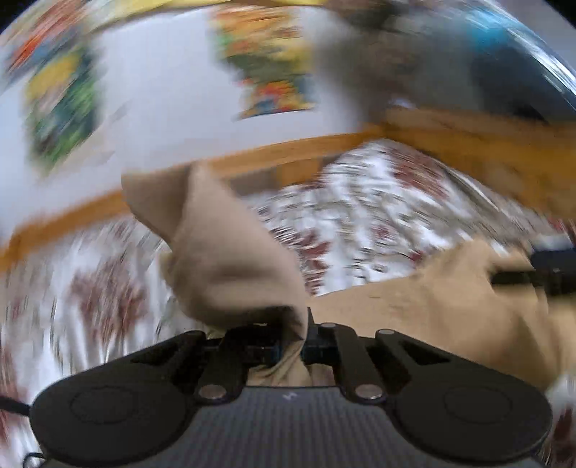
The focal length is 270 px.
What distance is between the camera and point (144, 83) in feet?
1.70

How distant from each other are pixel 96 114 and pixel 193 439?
30.20 inches

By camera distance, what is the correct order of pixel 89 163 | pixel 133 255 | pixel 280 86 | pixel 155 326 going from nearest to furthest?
1. pixel 155 326
2. pixel 133 255
3. pixel 89 163
4. pixel 280 86

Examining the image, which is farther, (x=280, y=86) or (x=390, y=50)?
(x=280, y=86)

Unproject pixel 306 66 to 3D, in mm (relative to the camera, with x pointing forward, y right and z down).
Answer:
(666, 45, -548)

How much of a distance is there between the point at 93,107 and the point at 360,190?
0.72 meters

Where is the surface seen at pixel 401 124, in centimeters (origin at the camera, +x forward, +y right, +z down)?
(71.7, 34.2, -38.8)

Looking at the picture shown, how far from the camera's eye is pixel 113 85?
480 mm

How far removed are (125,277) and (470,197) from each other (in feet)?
2.43

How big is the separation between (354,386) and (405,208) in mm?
514

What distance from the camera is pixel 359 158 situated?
25.67 inches

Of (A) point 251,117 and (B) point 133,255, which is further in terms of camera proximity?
(A) point 251,117

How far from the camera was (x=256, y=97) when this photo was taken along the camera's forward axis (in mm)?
651

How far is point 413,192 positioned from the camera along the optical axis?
1.727 ft

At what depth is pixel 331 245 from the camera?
0.49m

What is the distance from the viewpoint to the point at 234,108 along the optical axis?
642 millimetres

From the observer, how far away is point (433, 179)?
0.56 m

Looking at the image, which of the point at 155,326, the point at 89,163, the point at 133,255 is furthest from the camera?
the point at 89,163

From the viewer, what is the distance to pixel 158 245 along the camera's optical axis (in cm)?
51.4

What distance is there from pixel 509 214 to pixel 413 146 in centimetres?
36.6

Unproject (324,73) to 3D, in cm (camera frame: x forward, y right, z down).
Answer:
(69.4, 10.2, -54.3)

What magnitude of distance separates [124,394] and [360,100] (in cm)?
93.5

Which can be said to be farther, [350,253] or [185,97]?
[185,97]
